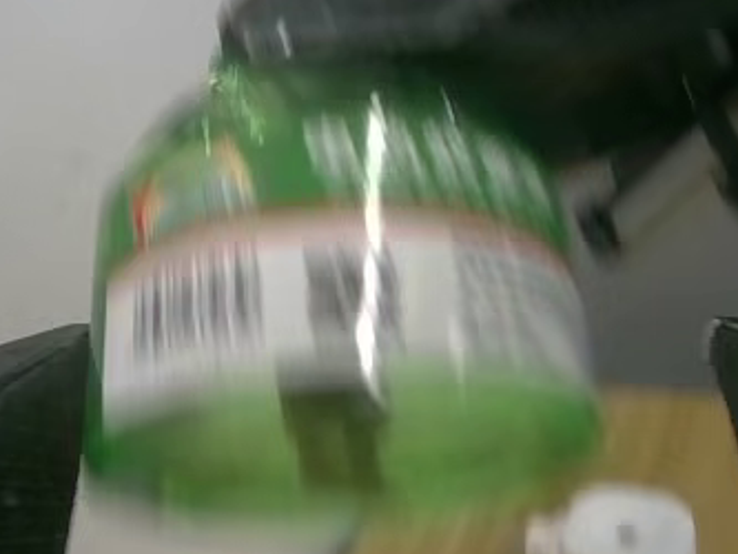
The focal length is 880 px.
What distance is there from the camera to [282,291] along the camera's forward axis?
0.080 metres

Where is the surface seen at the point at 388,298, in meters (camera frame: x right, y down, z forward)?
(0.002, 0.002, 0.080)

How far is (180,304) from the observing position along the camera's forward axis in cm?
8.4

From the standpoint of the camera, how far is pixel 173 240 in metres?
0.086

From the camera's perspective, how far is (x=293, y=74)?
9.0cm

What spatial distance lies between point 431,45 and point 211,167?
0.083 ft

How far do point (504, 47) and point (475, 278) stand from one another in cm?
2.4

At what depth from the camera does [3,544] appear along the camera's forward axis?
0.232ft

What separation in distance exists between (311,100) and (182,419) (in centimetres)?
3.4

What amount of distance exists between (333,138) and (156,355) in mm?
27

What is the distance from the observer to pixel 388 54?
90mm

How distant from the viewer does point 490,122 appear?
9.2 cm

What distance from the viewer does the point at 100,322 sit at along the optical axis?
0.091 metres

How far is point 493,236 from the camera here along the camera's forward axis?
0.285ft

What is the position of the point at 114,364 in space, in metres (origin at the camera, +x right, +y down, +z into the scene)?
(-0.026, 0.009, 0.087)

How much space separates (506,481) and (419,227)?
0.029 metres

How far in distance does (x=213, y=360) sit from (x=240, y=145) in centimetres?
2.1

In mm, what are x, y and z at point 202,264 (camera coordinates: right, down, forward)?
(-16, -1, 84)
